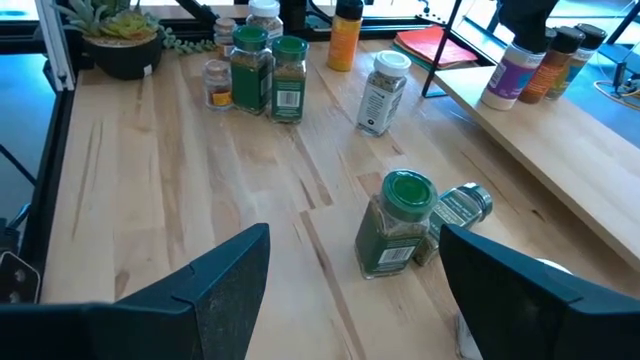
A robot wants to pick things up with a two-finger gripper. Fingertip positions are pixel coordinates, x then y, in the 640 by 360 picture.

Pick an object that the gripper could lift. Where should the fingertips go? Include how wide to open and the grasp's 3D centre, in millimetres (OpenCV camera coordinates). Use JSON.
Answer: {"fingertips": [[359, 212], [435, 214]], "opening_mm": 67, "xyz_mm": [61, 26, 273]}

